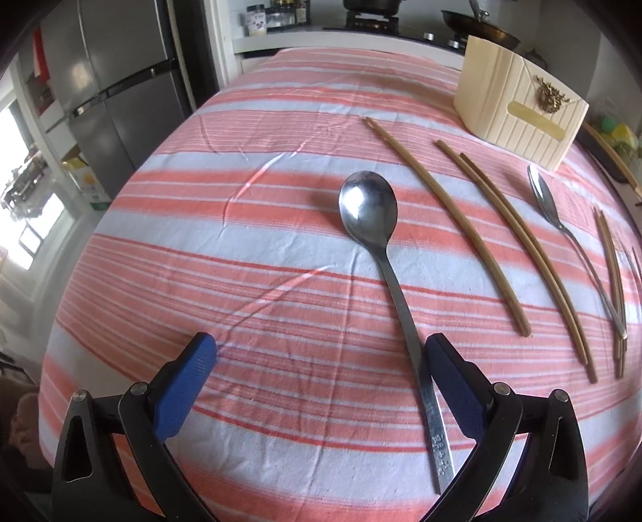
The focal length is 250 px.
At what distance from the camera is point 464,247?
5.38 inches

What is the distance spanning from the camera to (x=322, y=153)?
7.23 inches

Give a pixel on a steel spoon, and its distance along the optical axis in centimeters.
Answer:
(369, 209), 13.1 centimeters

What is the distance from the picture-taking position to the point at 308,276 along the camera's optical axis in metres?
0.126

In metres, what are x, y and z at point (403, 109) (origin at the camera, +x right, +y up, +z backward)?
(0.099, 0.182, -0.236)

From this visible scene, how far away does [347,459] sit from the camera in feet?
0.259

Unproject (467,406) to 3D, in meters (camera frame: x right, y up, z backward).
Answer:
(0.051, -0.048, -0.064)

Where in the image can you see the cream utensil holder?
(517, 105)

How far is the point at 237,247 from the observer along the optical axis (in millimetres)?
136

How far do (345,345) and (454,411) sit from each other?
0.186 ft

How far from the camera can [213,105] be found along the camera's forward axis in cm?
25.4

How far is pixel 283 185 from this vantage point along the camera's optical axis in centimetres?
16.3

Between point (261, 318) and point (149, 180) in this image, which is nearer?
point (261, 318)

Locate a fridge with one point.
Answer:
(116, 88)

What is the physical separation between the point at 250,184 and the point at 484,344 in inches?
7.02

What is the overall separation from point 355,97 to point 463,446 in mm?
336

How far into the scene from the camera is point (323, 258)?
132mm

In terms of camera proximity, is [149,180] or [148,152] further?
[148,152]

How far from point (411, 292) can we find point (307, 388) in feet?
0.229
